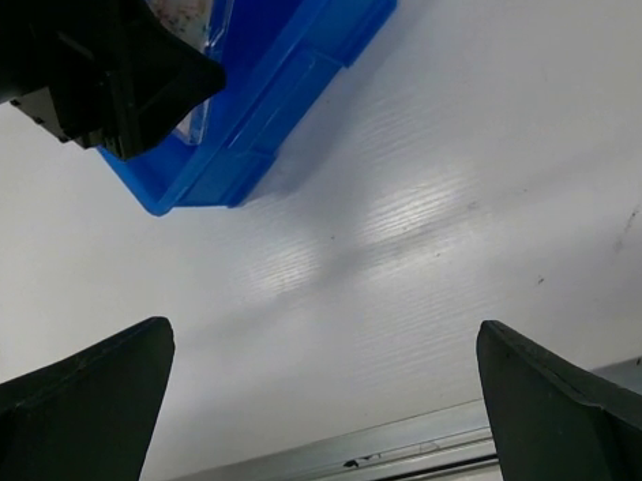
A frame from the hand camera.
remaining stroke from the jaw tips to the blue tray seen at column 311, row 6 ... 205 mm
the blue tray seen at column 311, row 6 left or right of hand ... left
